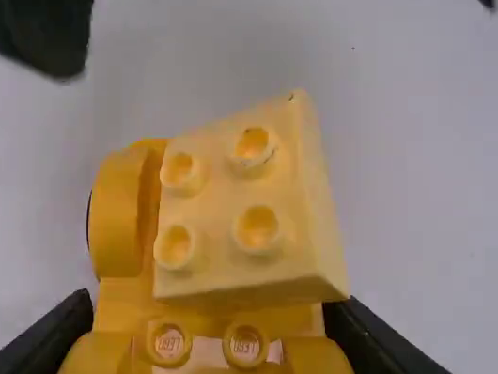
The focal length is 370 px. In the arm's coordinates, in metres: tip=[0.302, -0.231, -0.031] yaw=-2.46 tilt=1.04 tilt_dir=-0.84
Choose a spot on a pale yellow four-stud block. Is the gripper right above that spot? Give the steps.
Pale yellow four-stud block: at (240, 194)
Where the gripper would land: (207, 307)
Gap right in the image ≈ 0.009 m
Gap up in the image ≈ 0.013 m
Image right, in the arm's axes = (cos(yaw), sin(yaw)) = (cos(-2.46), sin(-2.46)) = (-0.777, -0.630)
Image up, in the arm's axes = (-sin(yaw), cos(yaw)) = (0.630, -0.777)
Move = gap right × image right + gap up × image up = 0.009 × (-0.777, -0.630) + 0.013 × (0.630, -0.777) = (0.001, -0.016) m
Goal = tip + move = (0.302, -0.231) + (0.001, -0.016) = (0.303, -0.247) m
Length of the move = √(0.001² + (-0.016)²) = 0.016 m
Lined up (within 0.02 m)? 0.016 < 0.02, so yes
